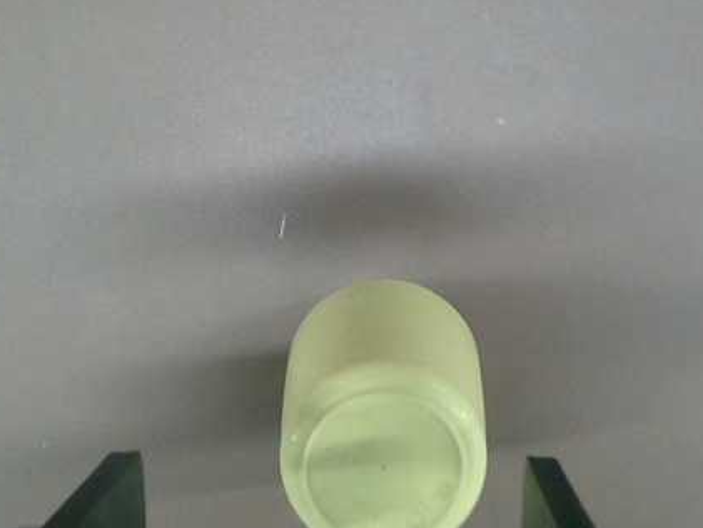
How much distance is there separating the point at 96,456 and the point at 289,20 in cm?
18.8

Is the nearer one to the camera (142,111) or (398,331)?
(398,331)

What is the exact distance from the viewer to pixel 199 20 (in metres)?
0.241

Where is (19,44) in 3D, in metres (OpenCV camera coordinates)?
(-0.125, -0.083, 0.245)

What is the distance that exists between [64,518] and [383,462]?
7.7 cm

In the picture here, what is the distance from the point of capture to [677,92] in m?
0.237

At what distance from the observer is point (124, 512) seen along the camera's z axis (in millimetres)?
143

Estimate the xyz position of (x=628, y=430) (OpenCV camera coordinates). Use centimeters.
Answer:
(11.2, 6.7, 25.7)

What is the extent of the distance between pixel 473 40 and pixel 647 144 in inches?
3.05

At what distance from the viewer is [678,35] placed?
0.766 ft

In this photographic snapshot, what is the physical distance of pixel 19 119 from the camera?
249 mm

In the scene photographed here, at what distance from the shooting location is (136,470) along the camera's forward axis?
0.150 meters

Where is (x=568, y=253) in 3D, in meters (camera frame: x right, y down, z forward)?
(0.084, -0.004, 0.247)

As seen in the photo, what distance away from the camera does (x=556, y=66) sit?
23.7 cm

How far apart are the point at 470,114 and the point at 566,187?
47mm

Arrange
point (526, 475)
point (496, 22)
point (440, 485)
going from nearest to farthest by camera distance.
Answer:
point (526, 475), point (440, 485), point (496, 22)

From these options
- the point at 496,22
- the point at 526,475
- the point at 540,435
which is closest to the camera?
the point at 526,475

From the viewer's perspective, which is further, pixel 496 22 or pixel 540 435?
pixel 540 435

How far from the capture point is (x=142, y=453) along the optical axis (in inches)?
10.48

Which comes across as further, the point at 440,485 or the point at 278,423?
the point at 278,423

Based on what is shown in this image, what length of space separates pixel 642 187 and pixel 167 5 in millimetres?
193

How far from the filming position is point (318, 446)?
17.1 cm

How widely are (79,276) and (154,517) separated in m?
0.102
